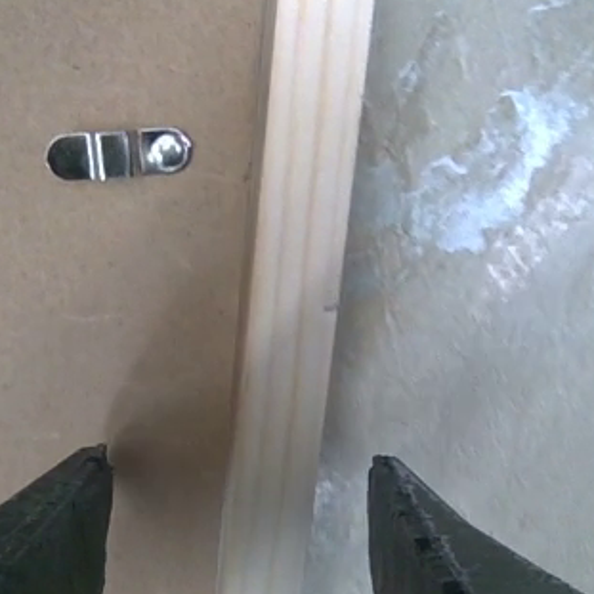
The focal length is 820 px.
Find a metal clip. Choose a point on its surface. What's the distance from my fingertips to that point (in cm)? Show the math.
Where the fingertips would meet: pixel (239, 472), depth ≈ 14.8 cm
Metal clip: pixel (88, 157), depth ≈ 13.8 cm
Forward = object depth - fingertip depth = 13.8 - 14.8 = -1.0 cm
Right of the fingertips ≈ -2.5 cm
Down from the fingertips ≈ -5.5 cm
Distance = sqrt(forward^2 + right^2 + down^2) = sqrt((-1.0)^2 + (-2.5)^2 + (-5.5)^2) = 6.1 cm
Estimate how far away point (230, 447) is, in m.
0.15
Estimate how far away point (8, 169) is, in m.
0.14
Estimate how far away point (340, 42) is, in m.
0.12
